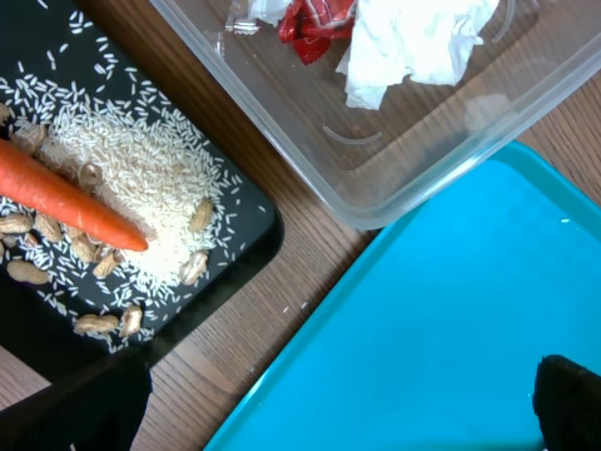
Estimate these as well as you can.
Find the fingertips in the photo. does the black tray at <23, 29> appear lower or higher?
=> higher
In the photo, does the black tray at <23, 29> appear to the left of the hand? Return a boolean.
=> true
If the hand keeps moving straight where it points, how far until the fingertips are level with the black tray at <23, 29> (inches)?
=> 7.6 in
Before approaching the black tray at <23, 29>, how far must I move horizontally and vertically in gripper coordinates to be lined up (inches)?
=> 7.4 in left, 2.8 in up
